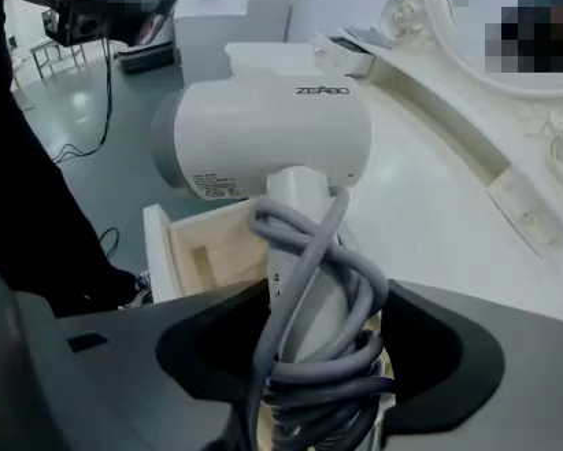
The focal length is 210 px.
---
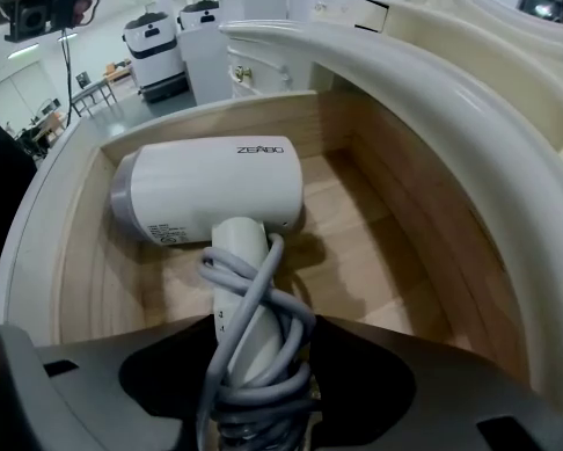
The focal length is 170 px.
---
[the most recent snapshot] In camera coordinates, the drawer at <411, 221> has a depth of 15.2 cm.
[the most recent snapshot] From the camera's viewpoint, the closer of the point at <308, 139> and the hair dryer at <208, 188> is the hair dryer at <208, 188>.
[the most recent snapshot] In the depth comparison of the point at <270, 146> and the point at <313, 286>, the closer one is the point at <270, 146>.
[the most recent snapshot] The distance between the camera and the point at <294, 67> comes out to 16.3 cm.
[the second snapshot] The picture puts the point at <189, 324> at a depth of 6.6 cm.
